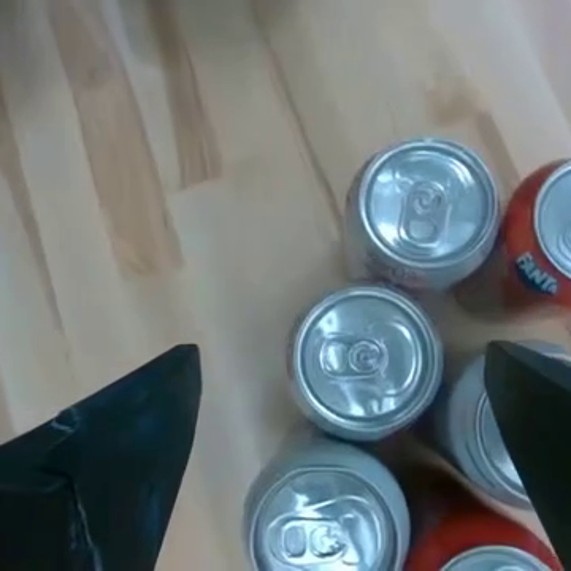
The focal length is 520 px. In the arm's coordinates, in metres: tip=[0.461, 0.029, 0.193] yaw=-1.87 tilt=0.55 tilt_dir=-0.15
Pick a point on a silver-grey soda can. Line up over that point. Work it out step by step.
Silver-grey soda can: at (422, 200)
Going straight down, the gripper lands at: (357, 374)
Offset right in the image ≈ 0.026 m
Offset up in the image ≈ 0.067 m
Image right, in the arm's axes = (cos(yaw), sin(yaw)) = (cos(-1.87), sin(-1.87)) = (-0.295, -0.956)
Image up, in the arm's axes = (-sin(yaw), cos(yaw)) = (0.956, -0.295)
Move = offset right × image right + offset up × image up = 0.026 × (-0.295, -0.956) + 0.067 × (0.956, -0.295) = (0.056, -0.045) m
Target = tip + move = (0.461, 0.029) + (0.056, -0.045) = (0.517, -0.016) m
Length of the move = √(0.056² + (-0.045)²) = 0.072 m
Lined up to begin with (within 0.02 m)? 0.072 ≥ 0.02, so no
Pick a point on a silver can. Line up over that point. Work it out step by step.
Silver can: at (365, 346)
Going straight down, the gripper lands at: (357, 374)
Offset right in the image ≈ 0.003 m
Offset up in the image ≈ 0.010 m
Image right, in the arm's axes = (cos(yaw), sin(yaw)) = (cos(-1.87), sin(-1.87)) = (-0.295, -0.956)
Image up, in the arm's axes = (-sin(yaw), cos(yaw)) = (0.956, -0.295)
Move = offset right × image right + offset up × image up = 0.003 × (-0.295, -0.956) + 0.010 × (0.956, -0.295) = (0.009, -0.006) m
Target = tip + move = (0.461, 0.029) + (0.009, -0.006) = (0.470, 0.023) m
Length of the move = √(0.009² + (-0.006)²) = 0.011 m
Lined up to begin with (within 0.02 m)? 0.011 < 0.02, so yes
